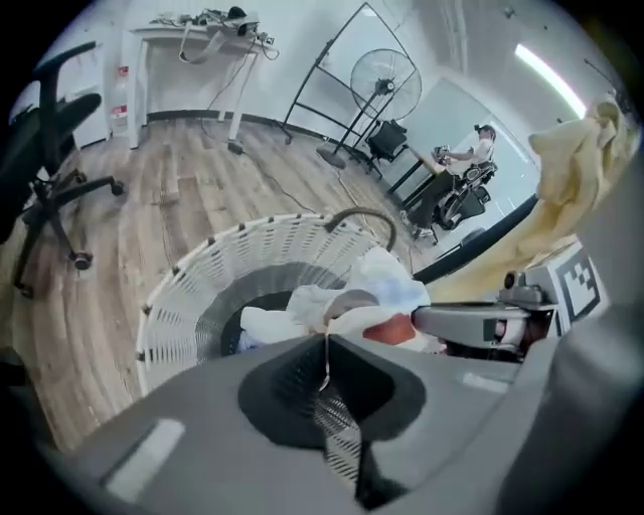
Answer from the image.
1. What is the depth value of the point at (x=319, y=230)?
about 0.26m
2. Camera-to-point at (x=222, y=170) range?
about 0.71m
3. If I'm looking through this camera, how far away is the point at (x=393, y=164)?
about 2.51m
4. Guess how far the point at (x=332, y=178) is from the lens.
about 1.34m
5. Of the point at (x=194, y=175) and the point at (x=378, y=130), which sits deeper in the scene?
the point at (x=378, y=130)
